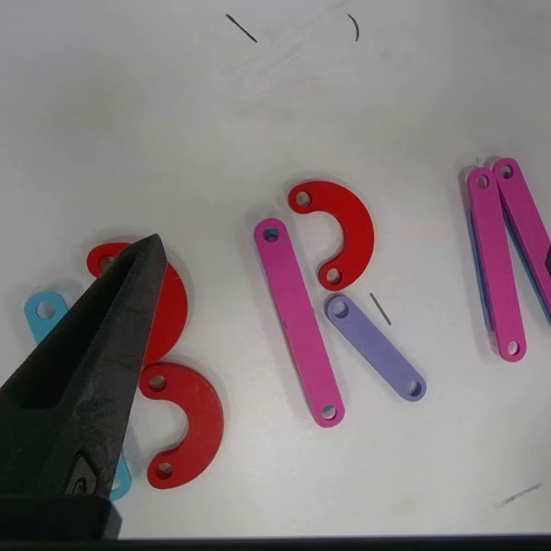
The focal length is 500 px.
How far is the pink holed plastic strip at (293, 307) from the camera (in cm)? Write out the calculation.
Real size ≈ 13.1 cm
Edges: (265, 219), (332, 425)
Size in the image = √((332 − 265)² + (425 − 219)²) = 217 px
Distance = focal length × real size ÷ size in the image = 500 × 13.1 ÷ 217 = 30.2 cm
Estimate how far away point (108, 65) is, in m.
0.278
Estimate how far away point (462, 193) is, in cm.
33.1
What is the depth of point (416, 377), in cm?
31.9
